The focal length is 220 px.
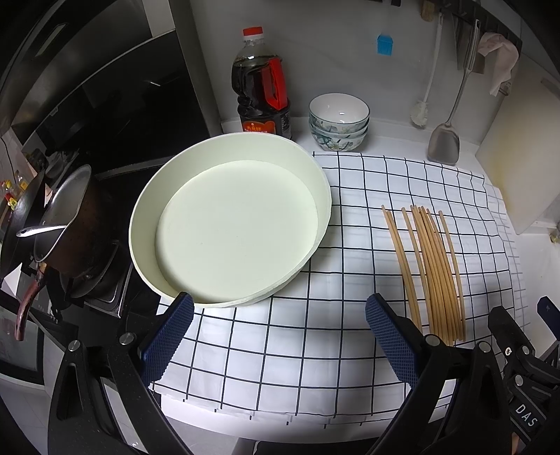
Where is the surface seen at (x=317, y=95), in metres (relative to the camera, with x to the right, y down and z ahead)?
(0.081, -0.301, 0.390)

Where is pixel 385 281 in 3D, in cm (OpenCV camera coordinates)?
(15.1, 6.8, 27.6)

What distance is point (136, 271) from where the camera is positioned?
0.312m

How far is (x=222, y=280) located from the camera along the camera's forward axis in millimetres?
272

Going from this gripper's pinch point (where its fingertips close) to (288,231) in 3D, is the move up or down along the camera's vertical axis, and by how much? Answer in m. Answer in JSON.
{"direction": "up", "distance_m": 0.038}

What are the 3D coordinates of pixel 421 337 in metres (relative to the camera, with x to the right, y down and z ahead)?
(0.057, 0.042, 0.065)

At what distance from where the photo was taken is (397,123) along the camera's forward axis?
0.413 meters

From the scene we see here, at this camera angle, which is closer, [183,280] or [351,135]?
[183,280]

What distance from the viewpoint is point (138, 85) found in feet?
0.914

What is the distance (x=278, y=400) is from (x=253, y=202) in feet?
0.940

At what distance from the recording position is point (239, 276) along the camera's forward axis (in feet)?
0.897

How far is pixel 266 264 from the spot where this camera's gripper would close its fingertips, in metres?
0.150

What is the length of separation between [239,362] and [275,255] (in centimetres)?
15.1

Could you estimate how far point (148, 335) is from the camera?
2.61 inches

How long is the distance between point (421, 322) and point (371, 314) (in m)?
0.222

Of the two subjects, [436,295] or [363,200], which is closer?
[436,295]

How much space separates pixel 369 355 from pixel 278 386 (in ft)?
0.397

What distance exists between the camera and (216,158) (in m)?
0.369

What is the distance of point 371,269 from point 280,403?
0.719ft

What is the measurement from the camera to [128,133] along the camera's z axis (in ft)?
1.246

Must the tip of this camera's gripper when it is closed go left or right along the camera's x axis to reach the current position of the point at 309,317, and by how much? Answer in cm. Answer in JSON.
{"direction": "right", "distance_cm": 3.8}

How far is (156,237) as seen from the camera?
315mm

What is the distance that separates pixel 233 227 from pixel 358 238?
19.0 cm

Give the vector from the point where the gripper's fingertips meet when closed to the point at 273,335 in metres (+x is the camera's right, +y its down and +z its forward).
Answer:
(-0.008, 0.094, 0.122)

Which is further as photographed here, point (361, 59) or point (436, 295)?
point (361, 59)
